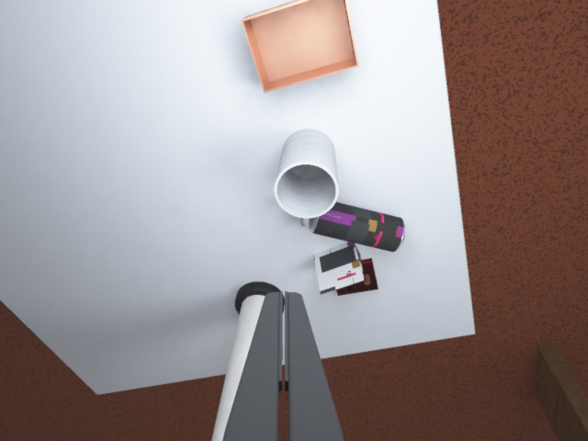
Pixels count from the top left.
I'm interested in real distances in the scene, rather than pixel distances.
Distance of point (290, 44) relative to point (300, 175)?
173 millimeters
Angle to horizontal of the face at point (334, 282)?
69°
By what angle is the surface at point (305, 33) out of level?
0°
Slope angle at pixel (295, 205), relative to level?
90°
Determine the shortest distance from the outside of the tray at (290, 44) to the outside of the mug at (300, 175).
69 millimeters
